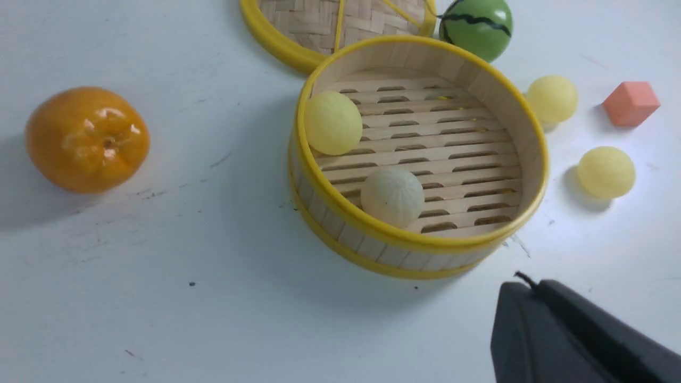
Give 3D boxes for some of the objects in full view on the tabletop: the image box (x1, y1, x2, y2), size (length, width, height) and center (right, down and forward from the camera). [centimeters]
orange pumpkin: [26, 87, 150, 194]; [7.7, 5.9, 7.4]; [-18.5, -2.9, 36.6] cm

